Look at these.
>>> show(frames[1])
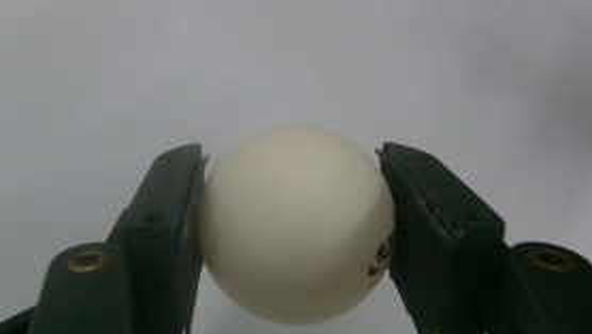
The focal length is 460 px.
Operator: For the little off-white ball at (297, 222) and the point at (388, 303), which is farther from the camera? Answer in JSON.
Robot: {"answer": "point at (388, 303)"}
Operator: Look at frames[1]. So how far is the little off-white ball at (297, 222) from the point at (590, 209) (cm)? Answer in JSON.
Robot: {"answer_cm": 24.1}
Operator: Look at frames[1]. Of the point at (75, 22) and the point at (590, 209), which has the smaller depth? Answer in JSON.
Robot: {"answer": "point at (75, 22)"}
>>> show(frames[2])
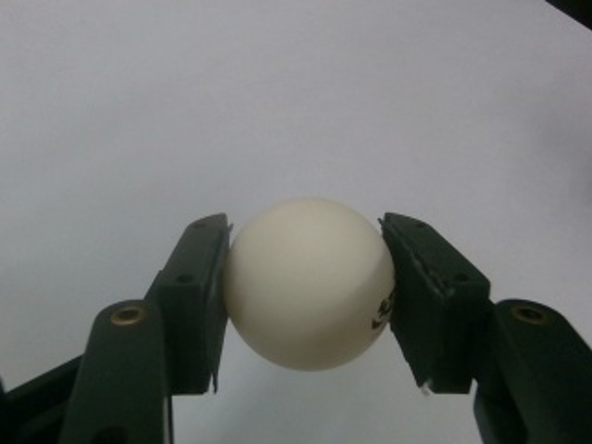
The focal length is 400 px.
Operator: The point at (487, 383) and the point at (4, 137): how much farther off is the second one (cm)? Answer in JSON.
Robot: {"answer_cm": 15.6}
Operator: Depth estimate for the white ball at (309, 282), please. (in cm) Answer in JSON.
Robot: {"answer_cm": 7.2}
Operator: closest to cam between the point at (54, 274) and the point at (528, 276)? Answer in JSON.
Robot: {"answer": "point at (54, 274)"}
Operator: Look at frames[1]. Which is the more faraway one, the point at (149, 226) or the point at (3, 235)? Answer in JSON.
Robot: {"answer": "point at (3, 235)"}
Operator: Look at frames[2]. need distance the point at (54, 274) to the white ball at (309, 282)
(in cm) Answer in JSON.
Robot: {"answer_cm": 17.3}
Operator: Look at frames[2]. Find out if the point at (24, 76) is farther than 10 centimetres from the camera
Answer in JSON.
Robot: {"answer": true}
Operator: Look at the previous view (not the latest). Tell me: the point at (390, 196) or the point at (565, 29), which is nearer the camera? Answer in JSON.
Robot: {"answer": "point at (390, 196)"}
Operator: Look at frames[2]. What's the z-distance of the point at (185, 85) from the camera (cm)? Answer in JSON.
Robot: {"answer_cm": 26.9}
